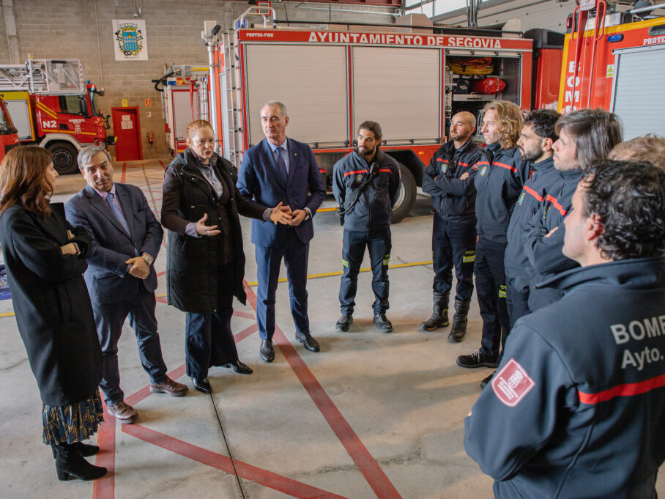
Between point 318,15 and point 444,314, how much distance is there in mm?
18718

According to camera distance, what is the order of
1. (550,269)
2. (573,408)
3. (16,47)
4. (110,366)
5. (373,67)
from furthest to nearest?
1. (16,47)
2. (373,67)
3. (110,366)
4. (550,269)
5. (573,408)

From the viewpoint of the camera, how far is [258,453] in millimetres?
2866

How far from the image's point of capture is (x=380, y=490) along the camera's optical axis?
101 inches

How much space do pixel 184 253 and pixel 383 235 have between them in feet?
5.89

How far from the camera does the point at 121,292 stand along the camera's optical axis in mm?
3011

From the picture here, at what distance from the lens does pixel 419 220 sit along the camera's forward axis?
8614mm

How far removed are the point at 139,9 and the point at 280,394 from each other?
1865 centimetres

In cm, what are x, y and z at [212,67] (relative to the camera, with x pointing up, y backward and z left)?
(297, -849, 196)

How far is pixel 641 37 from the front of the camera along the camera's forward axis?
16.3ft

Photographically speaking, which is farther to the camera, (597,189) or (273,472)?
(273,472)

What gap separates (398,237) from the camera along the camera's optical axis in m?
7.57

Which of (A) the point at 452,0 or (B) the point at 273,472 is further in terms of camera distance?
(A) the point at 452,0

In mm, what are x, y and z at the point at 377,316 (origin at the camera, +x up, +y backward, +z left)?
(-588, -4547, -392)

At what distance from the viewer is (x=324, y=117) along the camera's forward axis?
785 cm

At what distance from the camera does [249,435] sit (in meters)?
3.04

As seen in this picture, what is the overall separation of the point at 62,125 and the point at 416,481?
53.2ft

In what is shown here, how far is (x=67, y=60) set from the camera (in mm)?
14577

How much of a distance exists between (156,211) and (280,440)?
25.3 ft

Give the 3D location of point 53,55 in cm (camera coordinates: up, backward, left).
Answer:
(668, -1784, 962)

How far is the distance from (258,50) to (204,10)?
13915mm

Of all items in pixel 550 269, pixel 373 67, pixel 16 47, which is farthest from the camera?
pixel 16 47

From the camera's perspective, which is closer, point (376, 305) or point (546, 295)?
point (546, 295)
